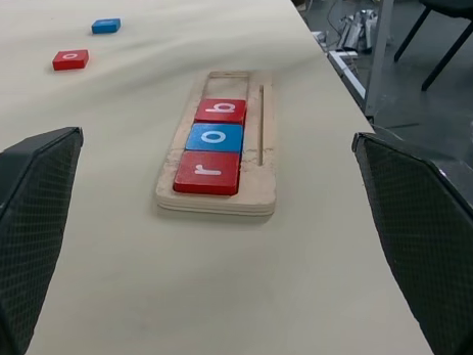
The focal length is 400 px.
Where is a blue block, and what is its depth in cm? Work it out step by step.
Position in the image: (221, 137)
Edges: (188, 138), (242, 138)
Size in pixels = 242 − 188 = 54 px
Real size ≈ 3.0 cm
Depth = focal length × real size / size in pixels = 400 × 3.0 / 54 = 22.2 cm
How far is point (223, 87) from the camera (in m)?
0.298
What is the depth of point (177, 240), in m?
0.174
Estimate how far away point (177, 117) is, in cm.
27.3
